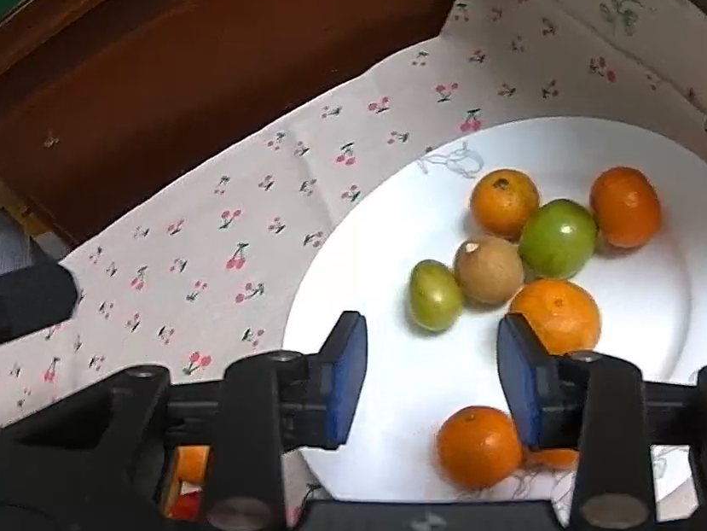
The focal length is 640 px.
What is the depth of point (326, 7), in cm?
41.2
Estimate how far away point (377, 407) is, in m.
0.248
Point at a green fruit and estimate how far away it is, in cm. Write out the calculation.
Pixel: (555, 242)
Edge pixels: (528, 220), (588, 258)
Apparent span = sqrt((588 - 528)^2 + (258 - 220)^2) = 71 px
Real span: about 2.9 cm
Depth = focal length * real span / apparent span = 640 * 2.9 / 71 = 26.1 cm
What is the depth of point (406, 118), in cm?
38.1
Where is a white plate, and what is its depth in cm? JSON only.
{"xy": [683, 303], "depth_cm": 22.7}
